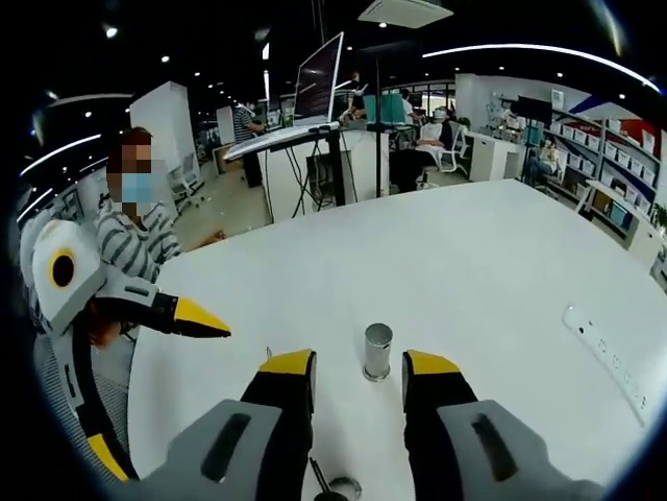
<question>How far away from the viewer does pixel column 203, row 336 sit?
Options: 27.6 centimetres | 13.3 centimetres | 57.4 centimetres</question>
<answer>13.3 centimetres</answer>
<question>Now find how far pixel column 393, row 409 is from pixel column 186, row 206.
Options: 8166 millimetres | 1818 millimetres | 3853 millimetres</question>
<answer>3853 millimetres</answer>
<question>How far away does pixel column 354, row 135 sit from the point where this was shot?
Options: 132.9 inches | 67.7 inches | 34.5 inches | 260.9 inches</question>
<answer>67.7 inches</answer>
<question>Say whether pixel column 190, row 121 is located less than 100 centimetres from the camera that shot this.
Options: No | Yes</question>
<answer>No</answer>
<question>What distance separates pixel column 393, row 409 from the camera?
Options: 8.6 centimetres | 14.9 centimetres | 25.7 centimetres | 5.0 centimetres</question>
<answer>14.9 centimetres</answer>
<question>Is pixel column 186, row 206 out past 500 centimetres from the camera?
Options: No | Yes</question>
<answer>No</answer>
